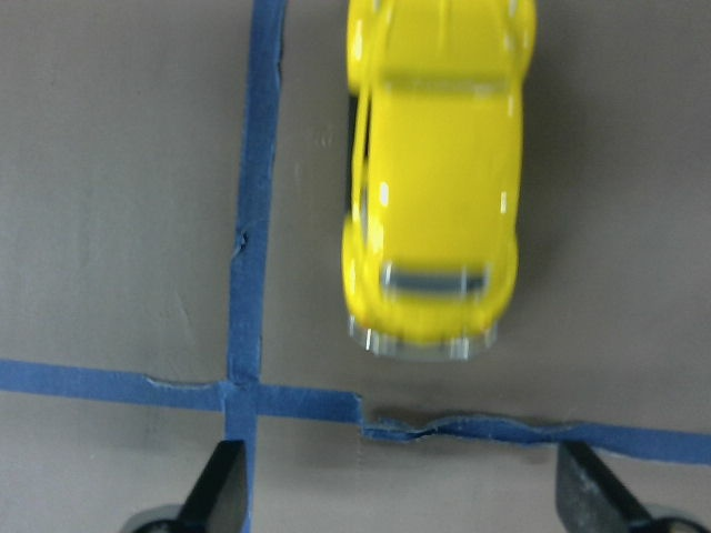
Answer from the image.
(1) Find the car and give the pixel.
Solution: (436, 179)
